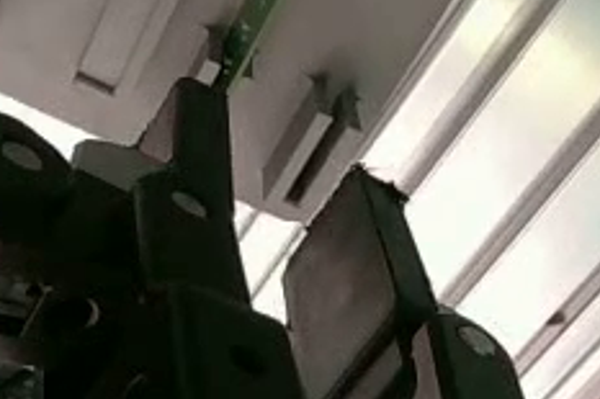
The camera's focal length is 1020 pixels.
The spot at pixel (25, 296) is 20.5 cm above the table.
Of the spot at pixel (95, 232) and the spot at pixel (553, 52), the spot at pixel (553, 52) is lower.
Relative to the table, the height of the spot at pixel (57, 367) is 21.2 cm.
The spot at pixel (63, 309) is 20.8 cm above the table.
